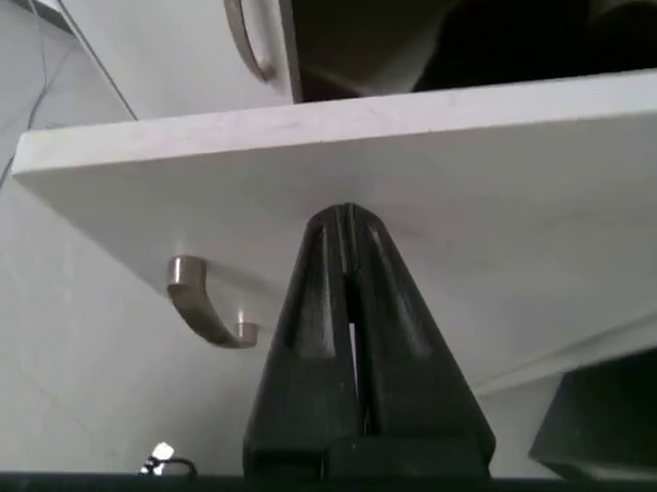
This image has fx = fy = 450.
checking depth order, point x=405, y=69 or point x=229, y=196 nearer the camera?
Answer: point x=229, y=196
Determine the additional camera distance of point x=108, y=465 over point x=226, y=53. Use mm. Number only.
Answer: 565
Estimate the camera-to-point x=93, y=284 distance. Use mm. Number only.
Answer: 1012
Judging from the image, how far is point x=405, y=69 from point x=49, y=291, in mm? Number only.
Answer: 977
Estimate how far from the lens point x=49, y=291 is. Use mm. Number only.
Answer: 1013
